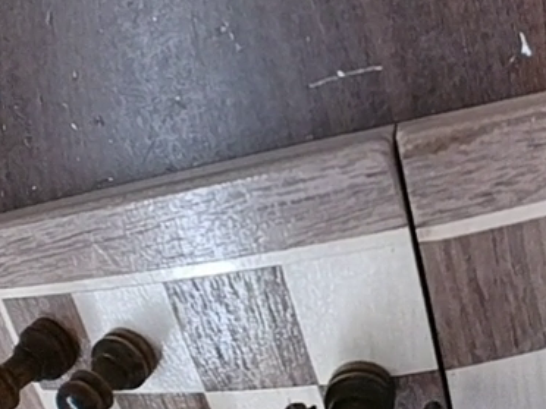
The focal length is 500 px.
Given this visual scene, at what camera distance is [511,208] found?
88mm

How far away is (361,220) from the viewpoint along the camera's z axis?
97 millimetres

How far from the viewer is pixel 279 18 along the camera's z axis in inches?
4.57

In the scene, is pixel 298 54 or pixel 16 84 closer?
pixel 298 54

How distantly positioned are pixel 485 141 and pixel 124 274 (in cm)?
8.6

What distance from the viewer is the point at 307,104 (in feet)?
0.393

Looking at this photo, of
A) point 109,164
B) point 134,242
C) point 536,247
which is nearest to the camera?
point 536,247

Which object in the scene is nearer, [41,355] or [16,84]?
[41,355]

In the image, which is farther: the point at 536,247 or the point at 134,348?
the point at 134,348

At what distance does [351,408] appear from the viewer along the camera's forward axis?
9.5 centimetres

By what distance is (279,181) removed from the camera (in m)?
0.099

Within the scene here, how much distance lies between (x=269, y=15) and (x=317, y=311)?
71 mm

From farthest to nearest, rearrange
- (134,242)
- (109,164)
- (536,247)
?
1. (109,164)
2. (134,242)
3. (536,247)

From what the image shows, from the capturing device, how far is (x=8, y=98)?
0.145 metres

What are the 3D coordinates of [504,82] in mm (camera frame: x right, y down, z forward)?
(54, -28, 105)

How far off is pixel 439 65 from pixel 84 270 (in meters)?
0.100

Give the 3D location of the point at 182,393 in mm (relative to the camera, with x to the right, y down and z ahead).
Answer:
(-24, 49, 122)

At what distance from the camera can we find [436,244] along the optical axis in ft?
0.308

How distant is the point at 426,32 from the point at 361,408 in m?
0.085

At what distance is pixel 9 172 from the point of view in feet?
0.498

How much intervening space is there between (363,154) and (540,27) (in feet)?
0.182

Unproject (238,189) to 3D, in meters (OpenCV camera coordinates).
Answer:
(-0.007, -0.003, 0.102)

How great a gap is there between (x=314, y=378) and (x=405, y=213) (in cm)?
4.4
